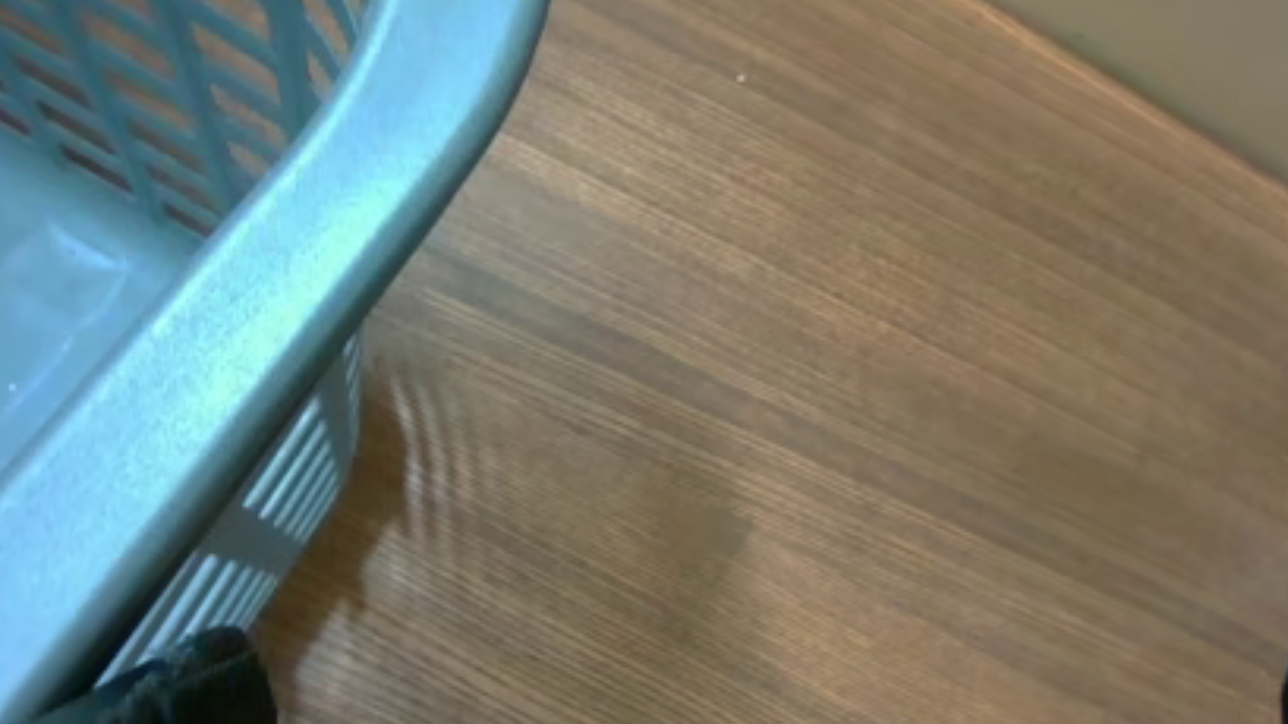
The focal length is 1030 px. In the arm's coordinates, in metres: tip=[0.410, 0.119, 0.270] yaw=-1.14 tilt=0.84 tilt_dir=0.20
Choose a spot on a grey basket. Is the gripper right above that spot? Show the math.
Grey basket: pixel (111, 80)
Going straight down, the gripper lands at: (572, 692)
Offset right in the picture ≈ -0.141 m
Offset up in the picture ≈ 0.151 m
Picture right, in the arm's axes = (cos(yaw), sin(yaw)) = (cos(-1.14), sin(-1.14)) = (0.418, -0.909)
Picture up, in the arm's axes = (-sin(yaw), cos(yaw)) = (0.909, 0.418)
Move = offset right · picture right + offset up · picture up = -0.141 · (0.418, -0.909) + 0.151 · (0.909, 0.418) = (0.078, 0.191) m
Target = tip + move = (0.410, 0.119) + (0.078, 0.191) = (0.488, 0.310) m
Distance to move = √(0.078² + 0.191²) = 0.206 m
Lined up (within 0.02 m)? 0.206 ≥ 0.02, so no
